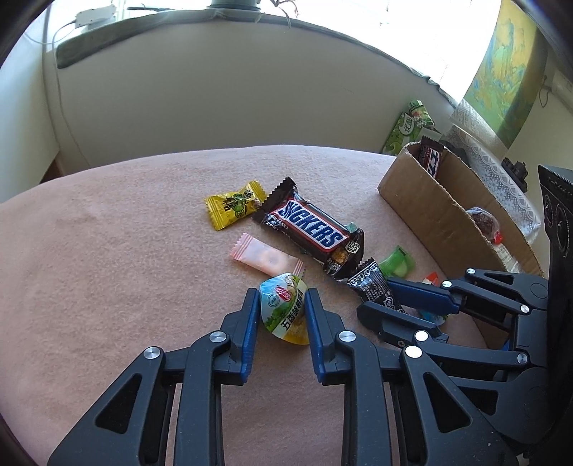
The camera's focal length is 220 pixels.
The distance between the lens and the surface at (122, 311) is 10.1 cm.
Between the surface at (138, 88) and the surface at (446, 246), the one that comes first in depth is the surface at (446, 246).
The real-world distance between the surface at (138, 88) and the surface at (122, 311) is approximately 53.7 cm.
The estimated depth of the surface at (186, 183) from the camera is 17.3 cm.
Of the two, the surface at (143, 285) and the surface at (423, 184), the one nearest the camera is the surface at (143, 285).
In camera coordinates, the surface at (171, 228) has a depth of 14.4 cm.
